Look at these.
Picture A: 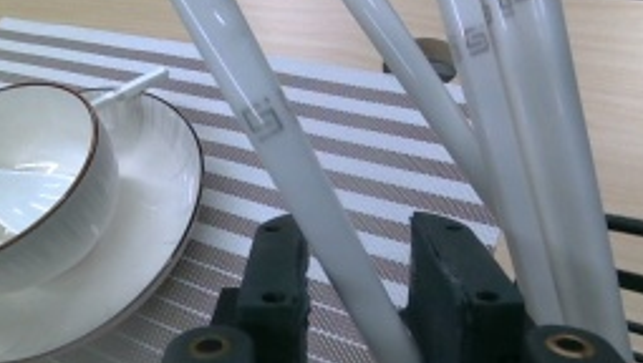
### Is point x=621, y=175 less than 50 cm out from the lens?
Yes

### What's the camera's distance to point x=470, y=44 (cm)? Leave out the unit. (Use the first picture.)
10.6

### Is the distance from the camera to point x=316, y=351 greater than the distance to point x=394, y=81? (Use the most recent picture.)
No

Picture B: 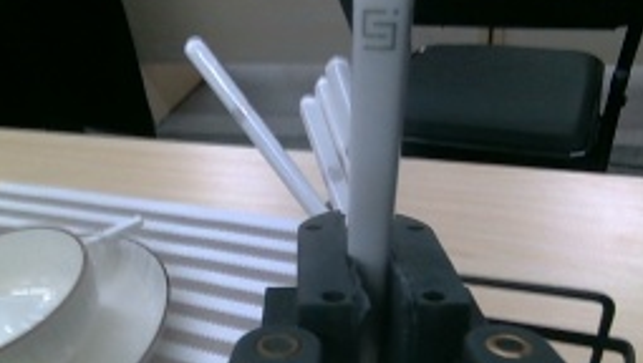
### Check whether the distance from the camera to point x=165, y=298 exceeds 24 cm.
Yes

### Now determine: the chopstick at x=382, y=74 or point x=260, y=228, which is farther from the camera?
point x=260, y=228

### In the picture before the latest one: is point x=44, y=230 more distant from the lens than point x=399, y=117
No

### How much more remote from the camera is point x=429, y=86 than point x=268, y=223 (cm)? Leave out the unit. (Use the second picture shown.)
62.5

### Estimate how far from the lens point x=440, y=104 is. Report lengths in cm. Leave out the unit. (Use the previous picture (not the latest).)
9.7

